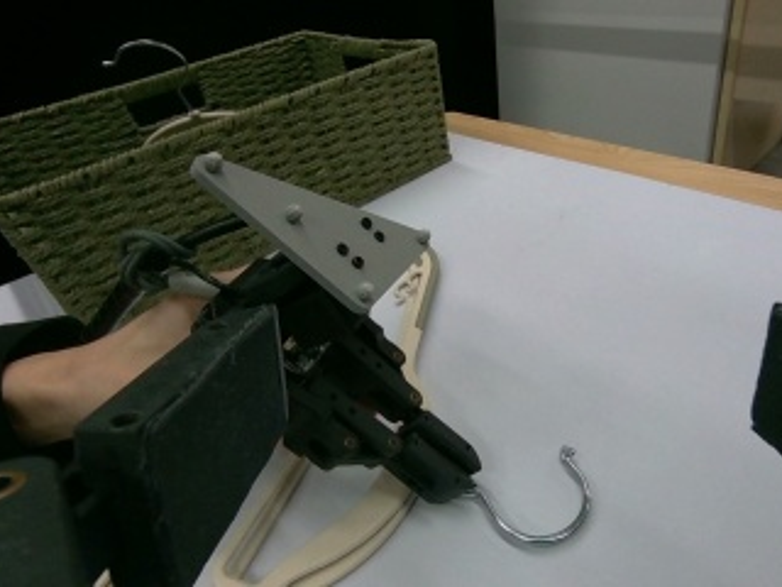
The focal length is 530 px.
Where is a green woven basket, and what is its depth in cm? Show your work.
Pixel: (336, 128)
Edge pixels: (0, 229), (440, 104)
Size in pixels = √((440 - 0)² + (229 - 104)²) = 457 px
True size ≈ 36.8 cm
Depth = focal length × true size / size in pixels = 530 × 36.8 / 457 = 42.7 cm
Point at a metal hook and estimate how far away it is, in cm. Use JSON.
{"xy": [526, 539], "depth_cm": 23.4}
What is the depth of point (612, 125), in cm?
164.5
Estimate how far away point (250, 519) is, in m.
0.26
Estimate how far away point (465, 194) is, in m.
0.51
